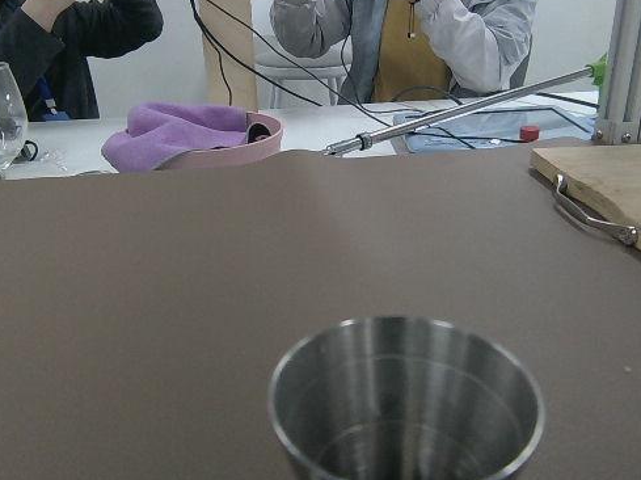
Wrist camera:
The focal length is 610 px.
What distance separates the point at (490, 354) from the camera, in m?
0.114
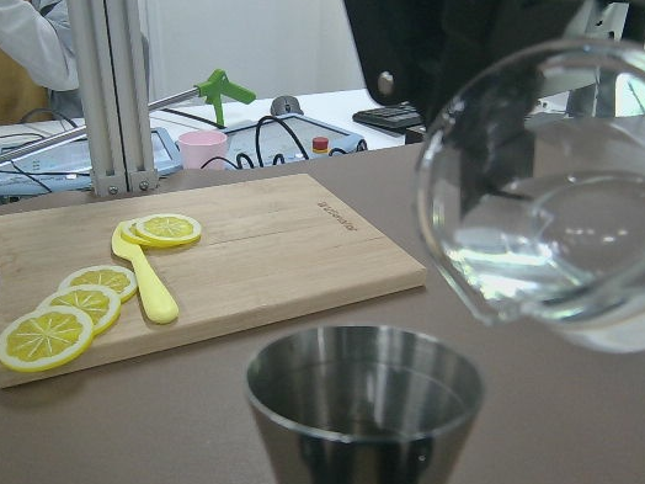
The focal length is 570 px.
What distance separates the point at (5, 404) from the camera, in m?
0.343
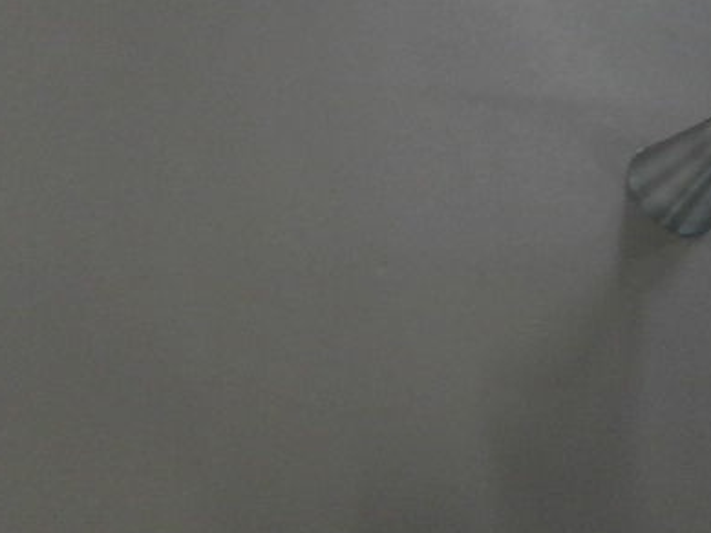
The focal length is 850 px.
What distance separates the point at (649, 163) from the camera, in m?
0.325
